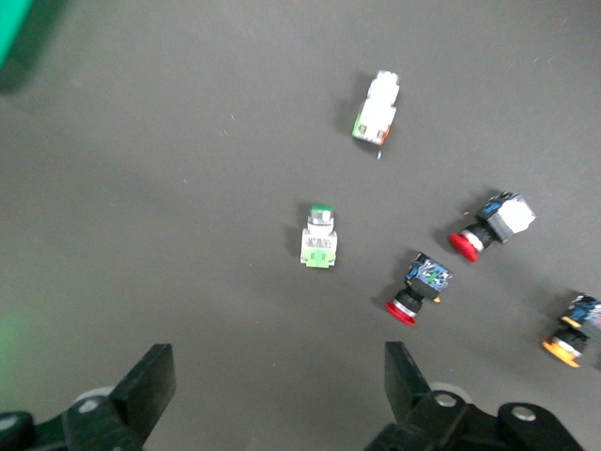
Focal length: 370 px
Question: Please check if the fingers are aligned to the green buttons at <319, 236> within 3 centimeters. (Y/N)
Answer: N.

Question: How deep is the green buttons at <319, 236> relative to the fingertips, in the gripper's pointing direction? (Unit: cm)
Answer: 21.8

